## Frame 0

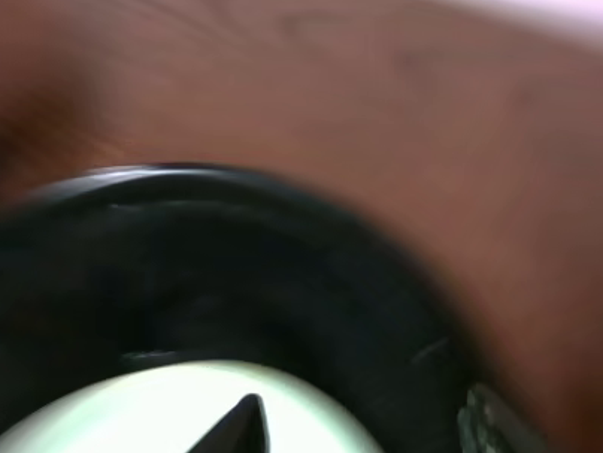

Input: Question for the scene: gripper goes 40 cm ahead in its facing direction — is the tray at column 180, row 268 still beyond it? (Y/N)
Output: N
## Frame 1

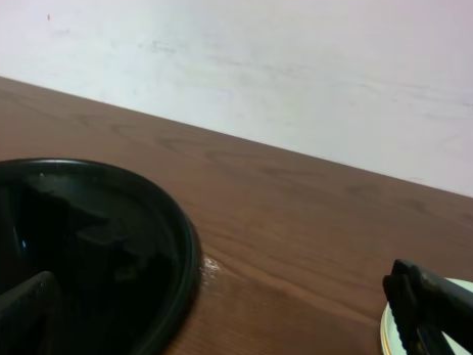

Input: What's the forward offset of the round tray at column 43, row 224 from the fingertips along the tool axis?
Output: 24.1 cm
